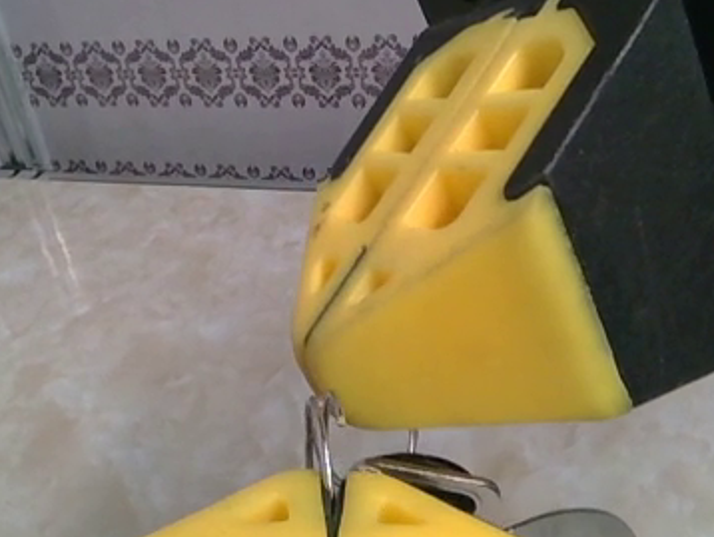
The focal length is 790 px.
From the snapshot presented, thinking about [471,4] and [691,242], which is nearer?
[691,242]

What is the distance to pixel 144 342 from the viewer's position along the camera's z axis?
54.0 centimetres

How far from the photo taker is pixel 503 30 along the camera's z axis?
0.12 meters

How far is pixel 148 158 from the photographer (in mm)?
824

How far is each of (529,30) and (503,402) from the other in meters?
0.05

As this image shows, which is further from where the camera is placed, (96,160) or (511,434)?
(96,160)

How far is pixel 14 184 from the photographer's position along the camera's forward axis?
2.474 feet

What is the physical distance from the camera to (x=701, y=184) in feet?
0.35

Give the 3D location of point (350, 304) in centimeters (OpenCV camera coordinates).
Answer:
(-0.1, 0.5, 10.6)

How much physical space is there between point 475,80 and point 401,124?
0.60 inches

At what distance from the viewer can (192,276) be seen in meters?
0.60

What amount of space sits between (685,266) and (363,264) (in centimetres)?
4.3

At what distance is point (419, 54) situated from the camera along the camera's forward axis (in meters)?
0.14

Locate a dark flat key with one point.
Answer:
[433,476]

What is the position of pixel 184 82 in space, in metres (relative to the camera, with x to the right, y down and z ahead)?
(-0.170, -0.182, 0.757)

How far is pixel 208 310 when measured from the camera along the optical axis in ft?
1.84

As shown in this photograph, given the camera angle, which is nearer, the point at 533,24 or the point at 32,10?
the point at 533,24

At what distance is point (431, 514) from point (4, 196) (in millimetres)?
746
